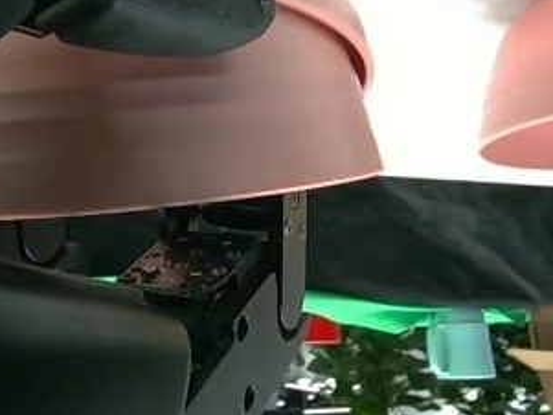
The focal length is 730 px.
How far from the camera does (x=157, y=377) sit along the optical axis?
0.082m

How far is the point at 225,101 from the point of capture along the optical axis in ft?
0.417

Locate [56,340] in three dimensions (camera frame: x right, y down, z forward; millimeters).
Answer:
(-22, 13, 71)

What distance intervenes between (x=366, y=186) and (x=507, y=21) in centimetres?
55.1

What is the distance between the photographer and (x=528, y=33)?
0.273m

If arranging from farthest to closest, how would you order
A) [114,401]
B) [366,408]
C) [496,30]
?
1. [366,408]
2. [496,30]
3. [114,401]

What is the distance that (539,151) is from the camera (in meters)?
0.311

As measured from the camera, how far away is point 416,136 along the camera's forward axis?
0.555 m

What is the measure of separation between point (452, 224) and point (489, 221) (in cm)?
5.2

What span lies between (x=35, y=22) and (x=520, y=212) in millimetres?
921

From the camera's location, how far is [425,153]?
0.618 meters

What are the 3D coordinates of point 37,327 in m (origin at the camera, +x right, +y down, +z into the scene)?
(-0.023, 0.012, 0.069)

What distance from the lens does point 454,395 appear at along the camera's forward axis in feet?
10.929

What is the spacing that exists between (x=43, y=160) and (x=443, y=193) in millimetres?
833

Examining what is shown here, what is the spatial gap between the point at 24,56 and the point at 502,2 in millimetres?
240

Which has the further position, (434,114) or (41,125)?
(434,114)

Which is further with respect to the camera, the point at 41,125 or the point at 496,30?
the point at 496,30

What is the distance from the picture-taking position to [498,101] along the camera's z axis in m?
0.272

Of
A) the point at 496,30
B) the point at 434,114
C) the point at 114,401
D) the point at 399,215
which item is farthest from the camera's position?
the point at 399,215

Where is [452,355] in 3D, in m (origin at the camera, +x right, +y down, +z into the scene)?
(0.219, 0.184, 0.960)

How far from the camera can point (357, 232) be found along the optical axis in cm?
87.3

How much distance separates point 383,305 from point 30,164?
2.635 feet

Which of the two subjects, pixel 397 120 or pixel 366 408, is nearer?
pixel 397 120
